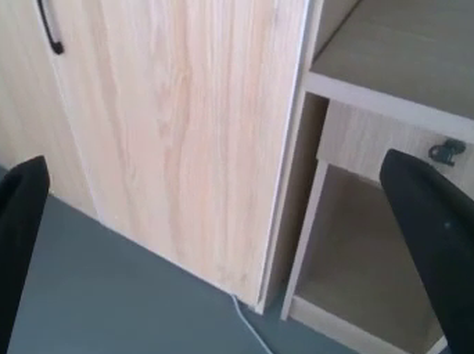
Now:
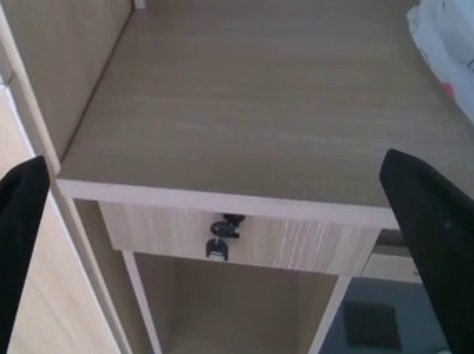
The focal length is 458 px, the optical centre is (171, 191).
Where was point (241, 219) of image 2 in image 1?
[463, 148]
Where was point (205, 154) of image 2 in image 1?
[446, 84]
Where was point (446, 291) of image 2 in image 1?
on the gripper
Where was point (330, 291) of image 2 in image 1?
out of view
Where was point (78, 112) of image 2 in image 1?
[334, 27]
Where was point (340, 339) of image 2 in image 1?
hidden
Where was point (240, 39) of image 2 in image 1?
out of view
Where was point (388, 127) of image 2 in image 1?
out of view
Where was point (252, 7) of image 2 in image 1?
out of view
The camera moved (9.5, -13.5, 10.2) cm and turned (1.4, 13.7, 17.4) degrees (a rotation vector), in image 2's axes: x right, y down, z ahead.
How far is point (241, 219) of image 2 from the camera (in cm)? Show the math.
Match in image 1: (463, 148)
Lens distortion: small
With the camera's turn undone = (463, 148) rotated by (-1.4, -13.7, -17.4) degrees = (307, 102)
Disparity in y = 102 - 219 = -117 px
Pixels from centre = 102 - 191 = -89 px
Depth = (focal length × move down - pixels from centre × move ahead) / disparity = (458 × (-13.5) - (-89) × 10.2) / (-117) = (-6183 - (-907.8)) / (-117) = -5275.2 / (-117) = 45.1 cm
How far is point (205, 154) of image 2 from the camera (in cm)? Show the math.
Match in image 1: (446, 84)
Lens distortion: small
With the camera's turn undone = (446, 84) rotated by (-1.4, -13.7, -17.4) degrees = (277, 51)
Disparity in y = 51 - 154 = -103 px
Pixels from centre = 51 - 191 = -140 px
Depth = (focal length × move down - pixels from centre × move ahead) / disparity = (458 × (-13.5) - (-140) × 10.2) / (-103) = (-6183 - (-1428)) / (-103) = -4755 / (-103) = 46.2 cm
